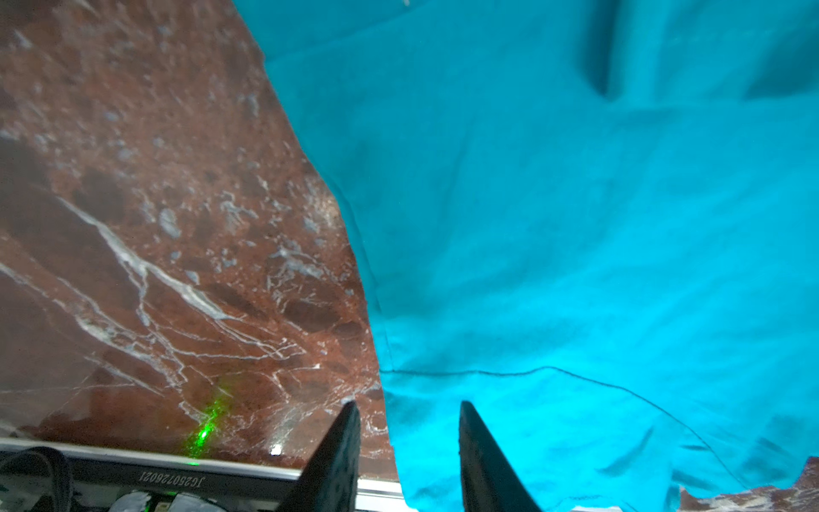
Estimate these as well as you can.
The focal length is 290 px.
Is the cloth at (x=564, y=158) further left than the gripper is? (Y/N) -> N
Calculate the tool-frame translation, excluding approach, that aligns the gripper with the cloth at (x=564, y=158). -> Right 41 mm / up 75 mm.
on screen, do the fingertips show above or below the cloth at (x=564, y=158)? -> Below.
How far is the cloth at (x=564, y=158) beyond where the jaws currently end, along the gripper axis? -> About 14 mm.
